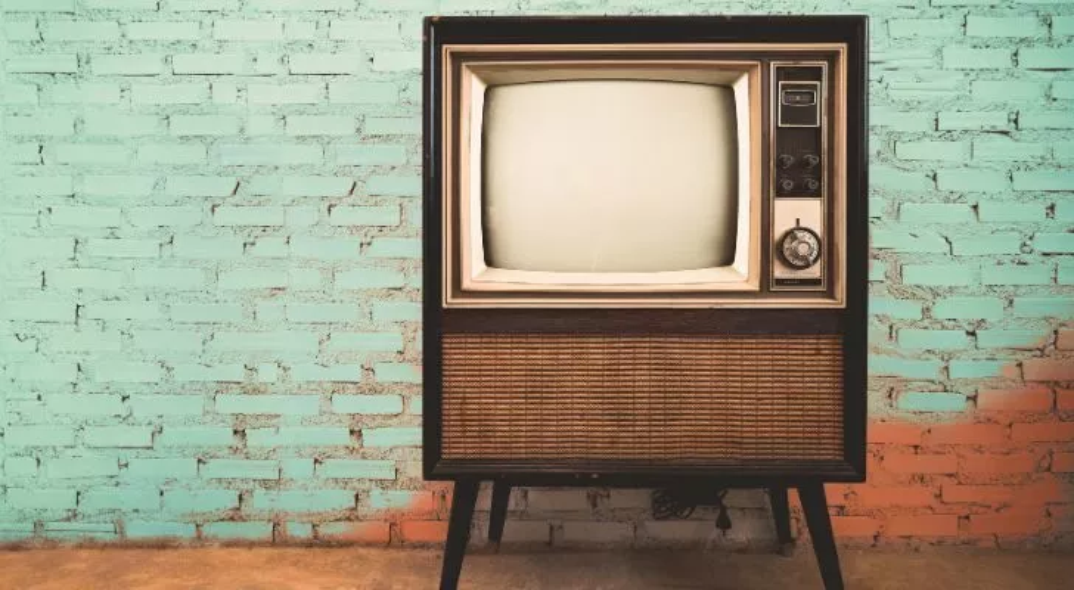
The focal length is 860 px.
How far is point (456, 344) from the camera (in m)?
1.193
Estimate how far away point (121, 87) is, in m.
1.609
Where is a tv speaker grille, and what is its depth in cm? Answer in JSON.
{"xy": [642, 398], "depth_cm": 120.0}
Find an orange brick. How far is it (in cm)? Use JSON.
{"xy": [967, 434], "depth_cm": 160.9}
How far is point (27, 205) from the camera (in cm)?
161.6
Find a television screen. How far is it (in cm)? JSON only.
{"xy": [608, 177], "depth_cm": 121.0}
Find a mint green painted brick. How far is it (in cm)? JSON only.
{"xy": [300, 437], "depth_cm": 163.8}
